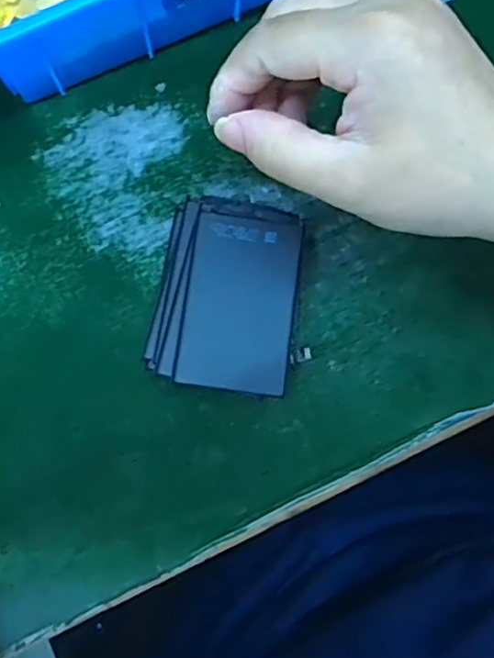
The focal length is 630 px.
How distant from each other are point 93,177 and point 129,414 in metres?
0.115

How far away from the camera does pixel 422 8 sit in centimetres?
18.5

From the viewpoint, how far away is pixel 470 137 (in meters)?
0.189

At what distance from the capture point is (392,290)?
301 millimetres

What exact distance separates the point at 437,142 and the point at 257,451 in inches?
6.19

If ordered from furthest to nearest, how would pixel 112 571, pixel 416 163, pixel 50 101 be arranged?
pixel 50 101 → pixel 112 571 → pixel 416 163

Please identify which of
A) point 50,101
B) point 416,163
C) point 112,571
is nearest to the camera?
point 416,163

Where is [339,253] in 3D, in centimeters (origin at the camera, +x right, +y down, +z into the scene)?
(4.4, -3.6, 30.4)

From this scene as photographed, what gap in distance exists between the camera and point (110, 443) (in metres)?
0.283

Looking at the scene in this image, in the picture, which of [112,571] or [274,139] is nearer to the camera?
[274,139]

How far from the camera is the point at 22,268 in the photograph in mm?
295

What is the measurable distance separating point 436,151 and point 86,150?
182mm

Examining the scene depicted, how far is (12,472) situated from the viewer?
0.921ft

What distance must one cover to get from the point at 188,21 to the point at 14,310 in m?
0.160

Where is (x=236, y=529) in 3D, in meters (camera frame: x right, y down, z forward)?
(-0.005, 0.087, 0.280)

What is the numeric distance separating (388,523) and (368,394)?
121mm

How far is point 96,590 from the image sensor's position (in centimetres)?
27.7

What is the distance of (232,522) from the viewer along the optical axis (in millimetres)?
280

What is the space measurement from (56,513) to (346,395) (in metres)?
0.138

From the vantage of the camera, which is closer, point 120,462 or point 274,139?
point 274,139

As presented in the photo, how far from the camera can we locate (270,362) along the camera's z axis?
10.69 inches

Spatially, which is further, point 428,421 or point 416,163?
point 428,421

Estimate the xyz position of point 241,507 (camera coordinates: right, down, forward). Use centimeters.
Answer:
(-0.3, 7.8, 28.2)
